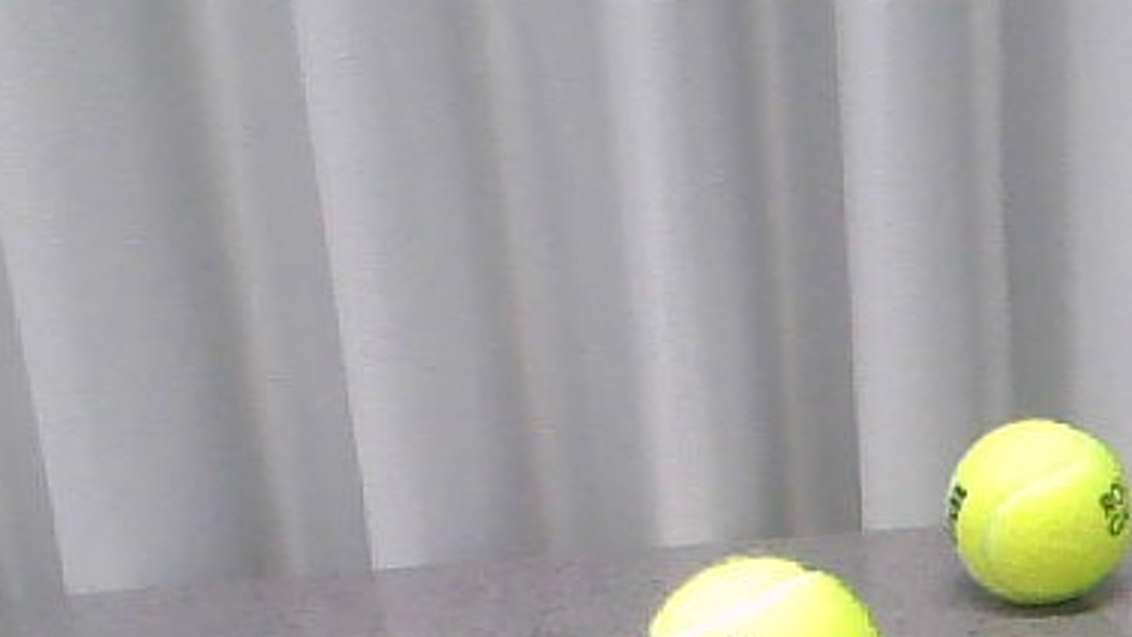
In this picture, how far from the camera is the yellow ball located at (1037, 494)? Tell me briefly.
The camera is separated from the yellow ball located at (1037, 494) by 51.5 cm.
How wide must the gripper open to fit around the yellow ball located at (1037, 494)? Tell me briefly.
The width across the yellow ball located at (1037, 494) works out to 6.4 cm.
